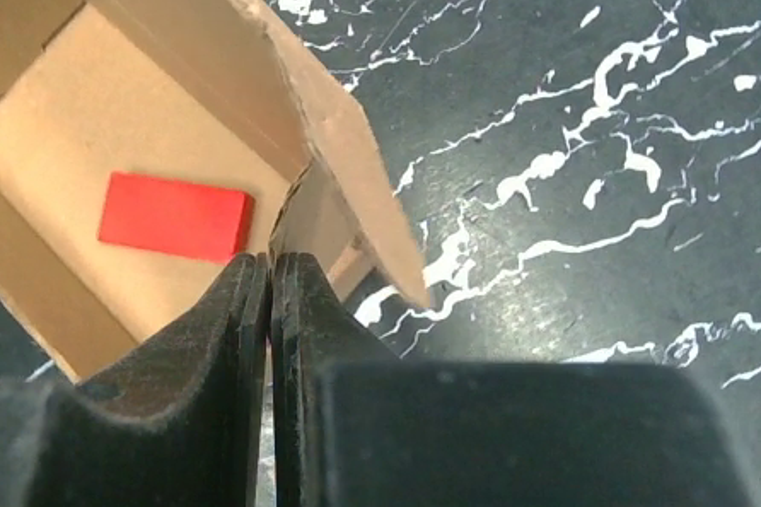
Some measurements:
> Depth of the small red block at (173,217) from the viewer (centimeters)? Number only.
26
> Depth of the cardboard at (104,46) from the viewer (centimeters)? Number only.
29
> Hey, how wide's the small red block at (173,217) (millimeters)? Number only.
28
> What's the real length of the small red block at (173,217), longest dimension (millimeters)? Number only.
59
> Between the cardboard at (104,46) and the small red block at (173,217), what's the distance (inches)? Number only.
3
